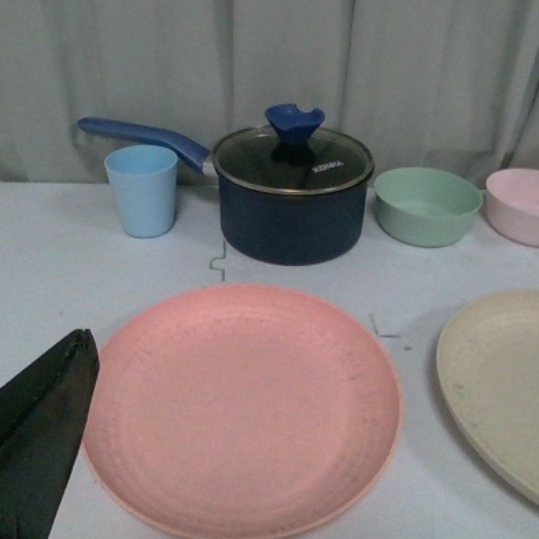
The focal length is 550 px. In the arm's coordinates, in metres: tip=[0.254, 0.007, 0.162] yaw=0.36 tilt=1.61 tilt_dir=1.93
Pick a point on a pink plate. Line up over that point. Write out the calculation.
Pink plate: pixel (239, 410)
Going straight down, the gripper lands: below the image
Offset right in the image ≈ -0.015 m
Offset up in the image ≈ 0.214 m
Image right, in the arm's axes = (cos(yaw), sin(yaw)) = (cos(0.36), sin(0.36)) = (0.936, 0.352)
Image up, in the arm's axes = (-sin(yaw), cos(yaw)) = (-0.352, 0.936)
Move = offset right × image right + offset up × image up = -0.015 × (0.936, 0.352) + 0.214 × (-0.352, 0.936) = (-0.089, 0.195) m
Target = tip + move = (0.254, 0.007) + (-0.089, 0.195) = (0.165, 0.202) m
Distance to move = √((-0.089)² + 0.195²) = 0.214 m
Lined up before the move (within 0.02 m)? 0.214 ≥ 0.02, so no
